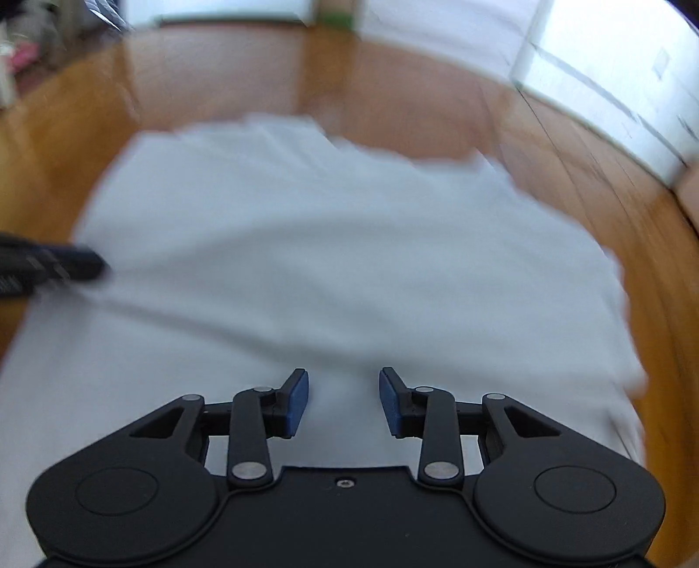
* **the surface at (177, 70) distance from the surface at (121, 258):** 18.3 inches
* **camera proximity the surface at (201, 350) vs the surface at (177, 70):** the surface at (201, 350)
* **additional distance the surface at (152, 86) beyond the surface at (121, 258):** 7.4 inches
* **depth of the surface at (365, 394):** 6.2 inches
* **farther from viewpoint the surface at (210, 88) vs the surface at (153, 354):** the surface at (210, 88)
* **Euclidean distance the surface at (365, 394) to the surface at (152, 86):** 21.1 inches
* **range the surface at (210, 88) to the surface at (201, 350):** 15.8 inches
